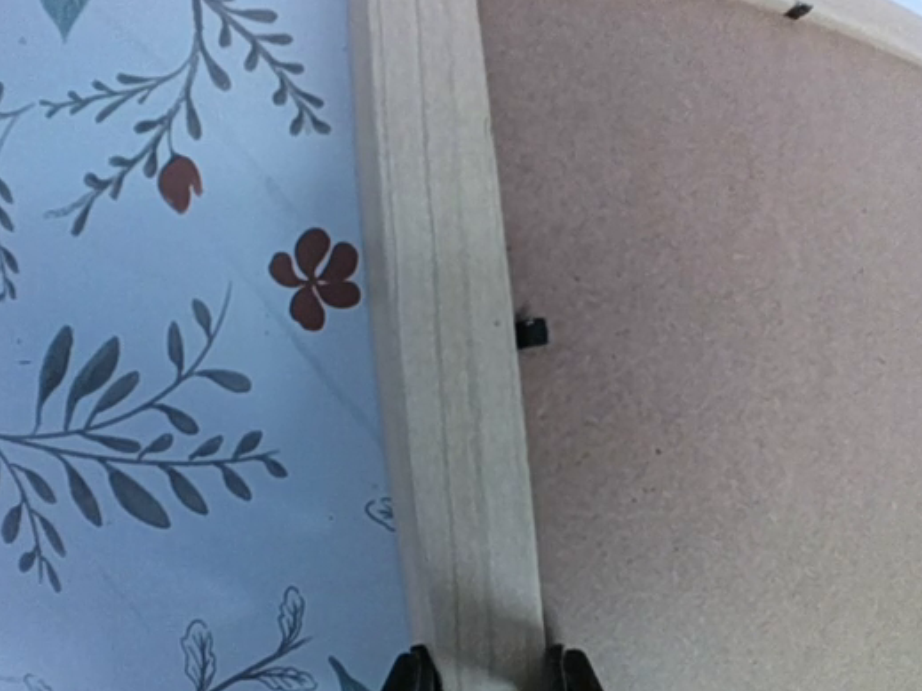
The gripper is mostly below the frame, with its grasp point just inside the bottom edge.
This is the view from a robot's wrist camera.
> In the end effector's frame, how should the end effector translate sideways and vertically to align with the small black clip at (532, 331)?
Right: 0.7 centimetres and up: 4.8 centimetres
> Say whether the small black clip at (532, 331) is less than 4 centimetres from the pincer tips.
No
